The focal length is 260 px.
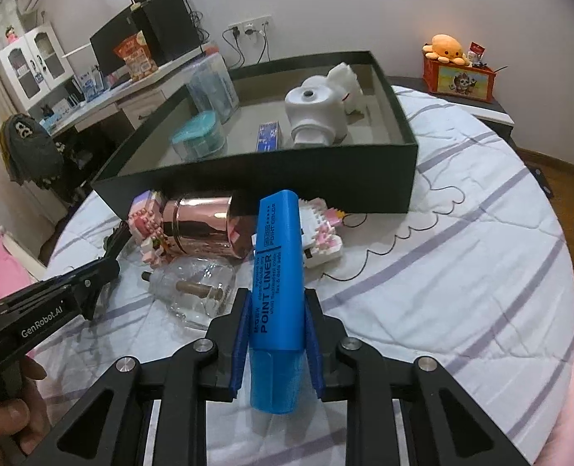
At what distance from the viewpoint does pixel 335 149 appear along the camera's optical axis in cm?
13.5

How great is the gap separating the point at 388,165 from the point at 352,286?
0.237 feet

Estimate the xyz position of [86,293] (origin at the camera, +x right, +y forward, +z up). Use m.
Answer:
(-0.133, 0.130, -0.041)

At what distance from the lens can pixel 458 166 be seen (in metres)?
0.18

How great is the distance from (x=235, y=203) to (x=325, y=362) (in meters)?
0.11

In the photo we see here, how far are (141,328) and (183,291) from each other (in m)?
0.05

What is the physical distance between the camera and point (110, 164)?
21.7 cm

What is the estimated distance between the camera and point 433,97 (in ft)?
0.84

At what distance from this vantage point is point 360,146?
130 millimetres

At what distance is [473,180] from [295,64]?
0.851 feet

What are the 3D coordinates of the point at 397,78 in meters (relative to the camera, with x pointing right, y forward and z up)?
(0.554, 1.018, 0.762)

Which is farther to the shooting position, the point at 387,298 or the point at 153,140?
the point at 153,140

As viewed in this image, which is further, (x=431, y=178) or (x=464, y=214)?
(x=431, y=178)

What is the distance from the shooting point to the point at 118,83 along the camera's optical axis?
3.968 feet

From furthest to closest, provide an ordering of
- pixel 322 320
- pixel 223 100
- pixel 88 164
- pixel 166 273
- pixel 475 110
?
pixel 88 164, pixel 475 110, pixel 223 100, pixel 166 273, pixel 322 320

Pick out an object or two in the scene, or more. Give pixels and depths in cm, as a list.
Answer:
- dark box (362, 172): 14.5 cm
- blue highlighter (276, 263): 10.7 cm

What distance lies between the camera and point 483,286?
11.7 cm

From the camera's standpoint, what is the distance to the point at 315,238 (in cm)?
14.3
